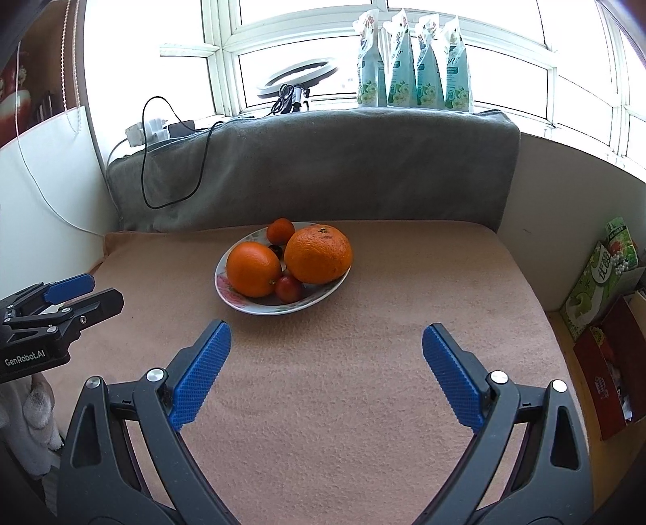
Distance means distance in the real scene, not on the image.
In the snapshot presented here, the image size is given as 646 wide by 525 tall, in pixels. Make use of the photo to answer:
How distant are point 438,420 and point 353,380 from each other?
8.7 centimetres

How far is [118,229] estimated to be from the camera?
0.474m

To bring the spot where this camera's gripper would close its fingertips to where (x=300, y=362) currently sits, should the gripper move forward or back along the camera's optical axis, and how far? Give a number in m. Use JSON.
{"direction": "forward", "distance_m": 0.098}

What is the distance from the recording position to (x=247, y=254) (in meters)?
0.277

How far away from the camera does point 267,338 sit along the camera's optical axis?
256 millimetres

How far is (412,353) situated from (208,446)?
0.697 feet

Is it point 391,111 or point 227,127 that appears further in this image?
point 227,127

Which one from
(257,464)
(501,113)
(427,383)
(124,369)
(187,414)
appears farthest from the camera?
(501,113)

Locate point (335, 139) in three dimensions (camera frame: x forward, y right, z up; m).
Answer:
(0.320, 0.015, 0.160)

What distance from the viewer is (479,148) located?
0.943 ft

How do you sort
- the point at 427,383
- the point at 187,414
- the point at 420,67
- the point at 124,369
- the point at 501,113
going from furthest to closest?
1. the point at 420,67
2. the point at 501,113
3. the point at 124,369
4. the point at 427,383
5. the point at 187,414

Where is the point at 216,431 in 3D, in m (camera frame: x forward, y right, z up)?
(0.166, -0.097, -0.158)

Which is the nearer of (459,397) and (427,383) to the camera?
(459,397)

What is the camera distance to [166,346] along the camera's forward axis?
24.9cm

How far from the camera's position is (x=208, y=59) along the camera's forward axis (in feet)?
2.550

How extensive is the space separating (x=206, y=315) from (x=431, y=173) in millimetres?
370

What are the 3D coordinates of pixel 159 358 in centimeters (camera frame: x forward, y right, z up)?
(23.3, -20.0, -12.4)

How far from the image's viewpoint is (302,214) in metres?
0.399

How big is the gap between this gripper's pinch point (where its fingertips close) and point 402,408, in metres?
0.122

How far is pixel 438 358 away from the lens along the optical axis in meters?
0.090

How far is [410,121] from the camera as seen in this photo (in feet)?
0.957

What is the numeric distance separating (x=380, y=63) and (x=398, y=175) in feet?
0.870

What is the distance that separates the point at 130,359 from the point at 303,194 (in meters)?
0.348

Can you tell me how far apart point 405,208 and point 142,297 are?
0.454 meters

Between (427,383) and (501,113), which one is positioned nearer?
(427,383)

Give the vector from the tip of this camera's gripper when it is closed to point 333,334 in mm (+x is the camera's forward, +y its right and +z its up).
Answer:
(122, 8, -46)

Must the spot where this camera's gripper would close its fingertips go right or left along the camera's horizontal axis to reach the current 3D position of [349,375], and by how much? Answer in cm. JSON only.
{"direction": "right", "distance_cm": 2.2}
